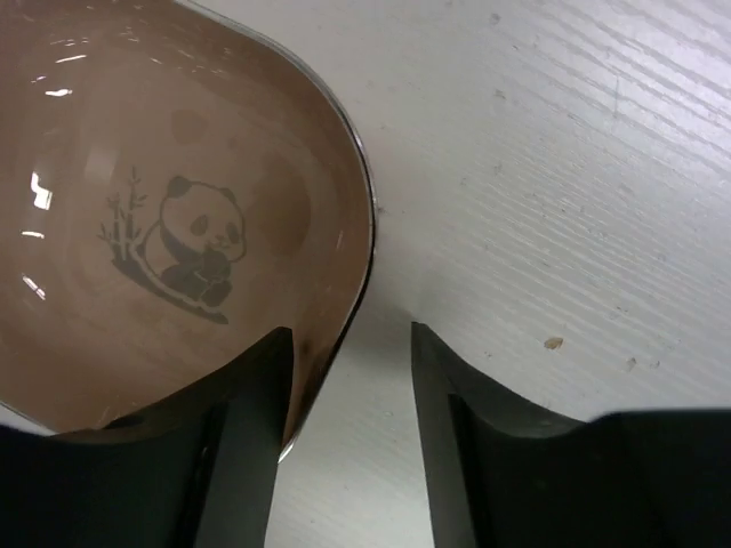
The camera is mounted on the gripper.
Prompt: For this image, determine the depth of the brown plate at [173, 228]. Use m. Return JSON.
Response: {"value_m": 0.160}

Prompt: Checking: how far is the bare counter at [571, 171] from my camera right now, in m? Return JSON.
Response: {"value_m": 0.130}

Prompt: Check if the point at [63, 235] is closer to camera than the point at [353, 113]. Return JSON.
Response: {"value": false}

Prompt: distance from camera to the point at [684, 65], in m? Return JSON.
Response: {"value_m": 0.118}

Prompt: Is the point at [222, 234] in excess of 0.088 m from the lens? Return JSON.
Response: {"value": true}

